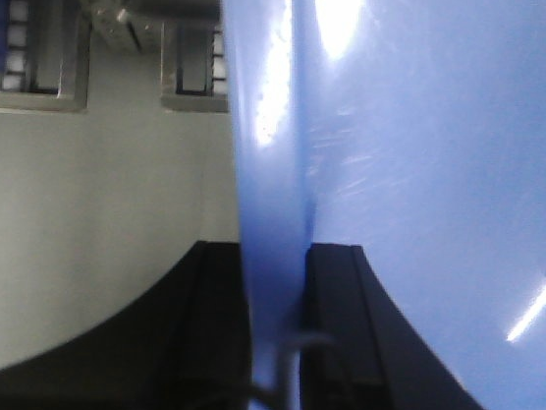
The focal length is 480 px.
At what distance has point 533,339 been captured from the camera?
200 millimetres

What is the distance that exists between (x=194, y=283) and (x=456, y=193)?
11.9cm

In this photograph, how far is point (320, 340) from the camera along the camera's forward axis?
80 mm

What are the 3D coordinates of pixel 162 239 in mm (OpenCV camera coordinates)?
(-230, 71, 1022)

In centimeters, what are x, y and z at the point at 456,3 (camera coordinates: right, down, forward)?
(5.7, -6.3, 15.0)

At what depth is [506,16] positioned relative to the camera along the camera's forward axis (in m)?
0.155

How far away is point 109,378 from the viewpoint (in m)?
0.063

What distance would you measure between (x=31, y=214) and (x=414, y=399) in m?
1.039

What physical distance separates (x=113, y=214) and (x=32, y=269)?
18.0 cm

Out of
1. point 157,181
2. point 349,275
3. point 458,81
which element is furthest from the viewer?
point 157,181

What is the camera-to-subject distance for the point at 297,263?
0.104 m

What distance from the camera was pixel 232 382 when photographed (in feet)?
0.258

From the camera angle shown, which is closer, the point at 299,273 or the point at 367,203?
the point at 299,273

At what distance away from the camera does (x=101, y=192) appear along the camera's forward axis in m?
0.992

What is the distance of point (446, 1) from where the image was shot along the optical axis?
0.488ft

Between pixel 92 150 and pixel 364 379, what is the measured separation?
0.991 meters

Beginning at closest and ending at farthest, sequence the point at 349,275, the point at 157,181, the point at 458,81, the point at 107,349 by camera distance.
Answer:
1. the point at 107,349
2. the point at 349,275
3. the point at 458,81
4. the point at 157,181

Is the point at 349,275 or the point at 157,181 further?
the point at 157,181

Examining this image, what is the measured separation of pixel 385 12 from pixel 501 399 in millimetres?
162

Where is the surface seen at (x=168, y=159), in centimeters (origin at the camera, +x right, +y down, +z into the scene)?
(-21.8, -9.4, 101.0)

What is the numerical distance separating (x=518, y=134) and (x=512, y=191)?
0.021 meters

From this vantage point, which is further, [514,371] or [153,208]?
[153,208]

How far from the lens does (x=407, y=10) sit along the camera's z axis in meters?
0.146
